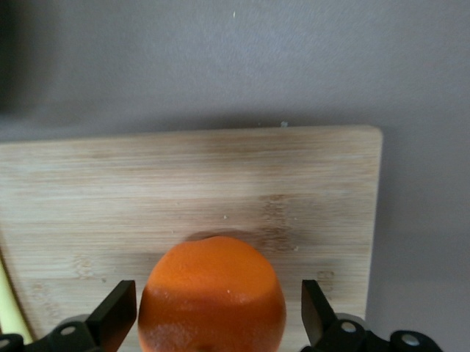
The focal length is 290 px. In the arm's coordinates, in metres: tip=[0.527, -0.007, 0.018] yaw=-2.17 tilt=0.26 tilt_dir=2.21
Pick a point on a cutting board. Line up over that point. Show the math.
Cutting board: at (192, 184)
Spot straight below the gripper: (224, 261)
Error right in the picture: about -0.015 m
Error up in the picture: about 0.058 m
Picture right, in the arm's axes = (cos(yaw), sin(yaw)) = (cos(-2.17), sin(-2.17)) = (-0.564, -0.826)
Picture up, in the arm's axes = (-sin(yaw), cos(yaw)) = (0.826, -0.564)
Move = error right * picture right + error up * picture up = -0.015 * (-0.564, -0.826) + 0.058 * (0.826, -0.564) = (0.056, -0.020) m
New position = tip + move = (0.527, -0.007) + (0.056, -0.020) = (0.583, -0.027) m
Length of the move = sqrt(0.056^2 + (-0.020)^2) = 0.059 m
Lined up already (within 0.02 m)? 0.059 >= 0.02, so no
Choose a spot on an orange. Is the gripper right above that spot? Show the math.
Orange: at (211, 297)
Spot straight below the gripper: (224, 261)
Error right in the picture: about 0.002 m
Error up in the picture: about 0.025 m, ignoring height (the point only appears below the landing spot because of the viewpoint)
Picture right, in the arm's axes = (cos(yaw), sin(yaw)) = (cos(-2.17), sin(-2.17)) = (-0.564, -0.826)
Picture up, in the arm's axes = (-sin(yaw), cos(yaw)) = (0.826, -0.564)
Move = error right * picture right + error up * picture up = 0.002 * (-0.564, -0.826) + 0.025 * (0.826, -0.564) = (0.020, -0.016) m
New position = tip + move = (0.527, -0.007) + (0.020, -0.016) = (0.547, -0.023) m
Length of the move = sqrt(0.020^2 + (-0.016)^2) = 0.026 m
Lined up (within 0.02 m)? 0.026 >= 0.02, so no
